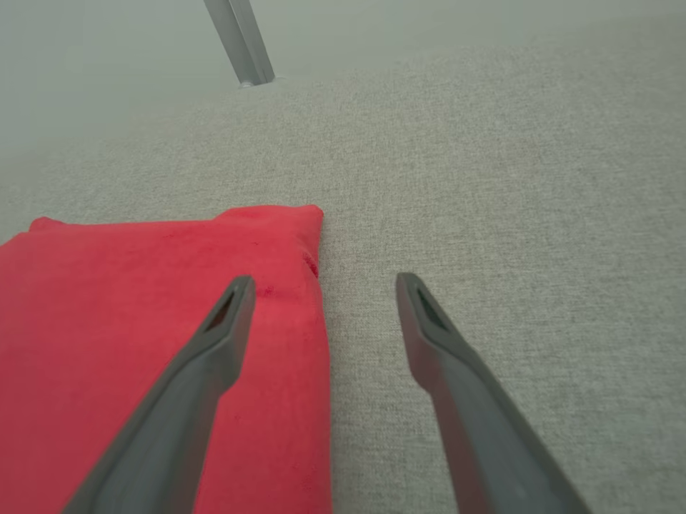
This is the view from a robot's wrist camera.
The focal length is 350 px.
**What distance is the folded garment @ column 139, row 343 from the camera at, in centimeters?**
The folded garment @ column 139, row 343 appears at a camera distance of 14.5 centimeters.

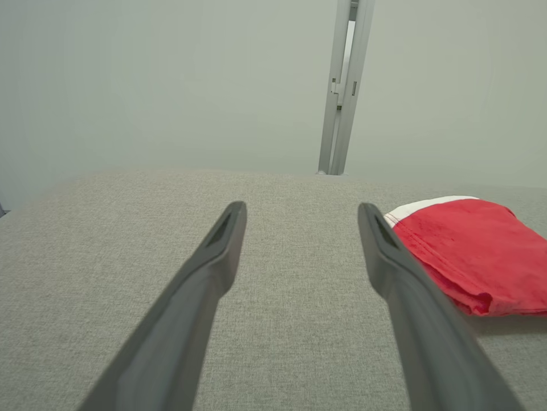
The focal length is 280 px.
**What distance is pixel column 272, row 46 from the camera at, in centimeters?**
Pixel column 272, row 46 appears at a camera distance of 67.2 centimeters.

